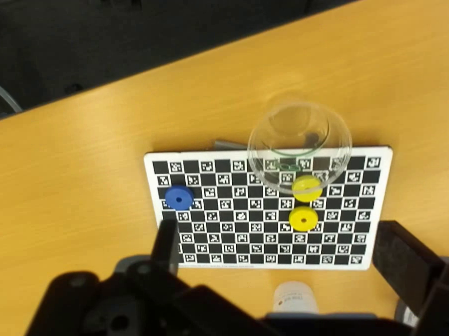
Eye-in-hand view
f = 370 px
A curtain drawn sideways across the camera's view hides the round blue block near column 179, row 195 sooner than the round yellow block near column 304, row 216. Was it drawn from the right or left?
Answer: Left.
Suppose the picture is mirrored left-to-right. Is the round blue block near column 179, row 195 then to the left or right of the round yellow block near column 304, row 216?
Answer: Right.
